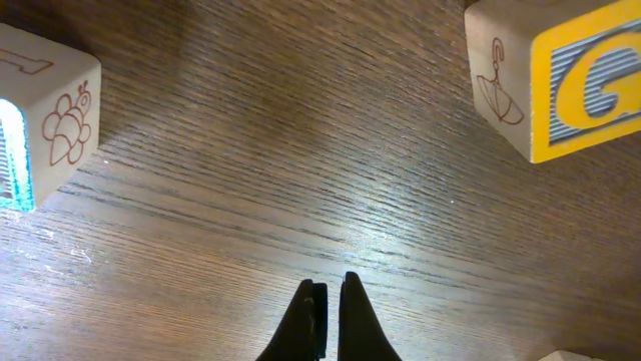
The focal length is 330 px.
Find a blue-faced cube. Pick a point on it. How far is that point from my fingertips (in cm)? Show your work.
Where the fingertips would meet: at (317, 296), depth ~ 9.5 cm
Blue-faced cube: at (45, 119), depth ~ 6.8 cm
Forward = object depth - fingertip depth = 6.8 - 9.5 = -2.7 cm
Right of the fingertips ~ -5.7 cm
Down from the fingertips ~ -4.7 cm
Straight-line distance = sqrt(forward**2 + right**2 + down**2) = sqrt((-2.7)**2 + (-5.7)**2 + (-4.7)**2) = 7.9 cm
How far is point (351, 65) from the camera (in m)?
0.089
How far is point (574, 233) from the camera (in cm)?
13.3
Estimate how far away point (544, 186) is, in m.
0.118
